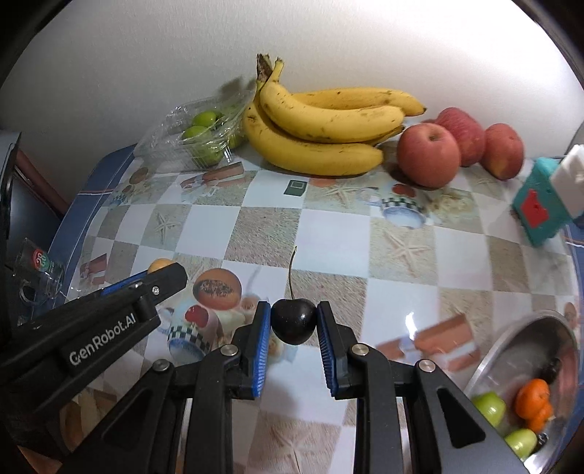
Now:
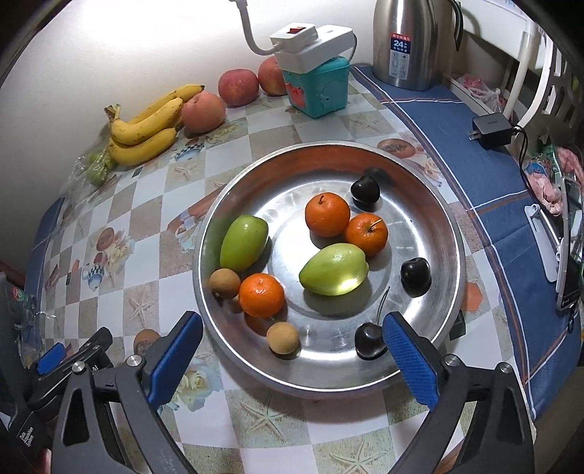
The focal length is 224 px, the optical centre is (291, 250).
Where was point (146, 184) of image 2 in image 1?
[324, 230]
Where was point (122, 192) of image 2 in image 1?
[263, 212]
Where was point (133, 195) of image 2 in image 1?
[294, 237]
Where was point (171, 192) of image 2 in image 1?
[383, 282]
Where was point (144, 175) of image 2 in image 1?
[316, 207]
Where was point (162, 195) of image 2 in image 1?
[365, 279]
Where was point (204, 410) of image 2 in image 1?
out of view
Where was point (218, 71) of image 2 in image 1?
[433, 94]
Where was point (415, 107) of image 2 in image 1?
[581, 257]
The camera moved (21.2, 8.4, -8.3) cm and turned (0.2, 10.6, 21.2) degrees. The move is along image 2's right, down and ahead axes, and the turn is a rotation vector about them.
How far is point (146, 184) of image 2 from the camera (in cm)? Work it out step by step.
In image 1: (324, 230)
Lens distortion: too large to triangulate
Depth by eye ≈ 28.8 cm
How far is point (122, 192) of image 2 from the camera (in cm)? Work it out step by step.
In image 1: (263, 212)
Lens distortion: too large to triangulate
Depth by eye ≈ 29.8 cm
